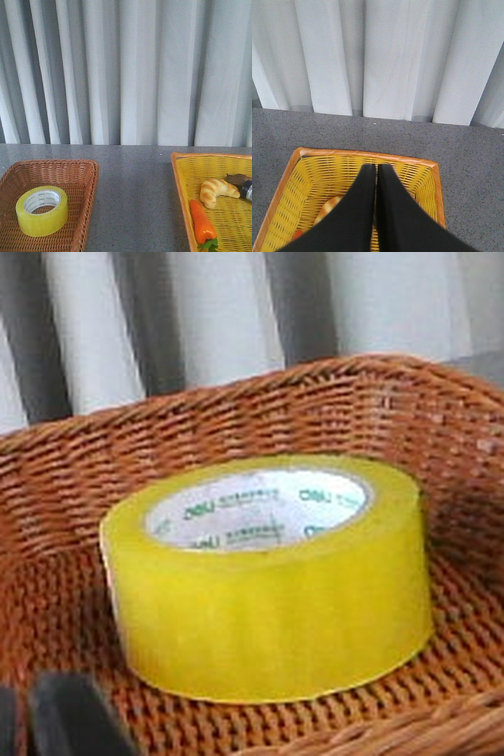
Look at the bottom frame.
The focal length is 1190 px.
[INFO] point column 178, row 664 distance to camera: 41 cm
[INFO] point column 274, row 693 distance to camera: 40 cm
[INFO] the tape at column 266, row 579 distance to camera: 39 cm
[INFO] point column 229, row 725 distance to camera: 40 cm
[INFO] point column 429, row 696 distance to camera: 40 cm
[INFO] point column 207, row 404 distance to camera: 57 cm
